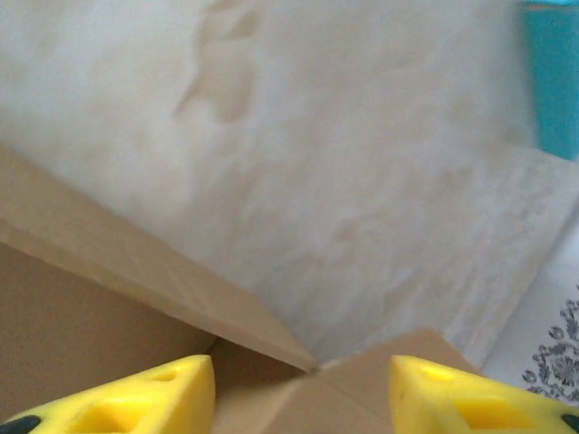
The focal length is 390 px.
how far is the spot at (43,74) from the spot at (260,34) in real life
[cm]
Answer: 7.1 centimeters
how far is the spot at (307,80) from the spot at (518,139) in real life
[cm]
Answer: 20.0 centimeters
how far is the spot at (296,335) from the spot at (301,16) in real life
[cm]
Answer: 16.3 centimeters
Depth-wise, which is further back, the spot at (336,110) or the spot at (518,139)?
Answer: the spot at (518,139)
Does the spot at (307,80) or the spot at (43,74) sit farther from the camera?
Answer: the spot at (307,80)
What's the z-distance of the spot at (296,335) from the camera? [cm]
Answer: 22.5 centimeters
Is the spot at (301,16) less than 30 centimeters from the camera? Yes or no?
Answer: yes
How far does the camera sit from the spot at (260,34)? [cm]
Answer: 14.3 centimeters
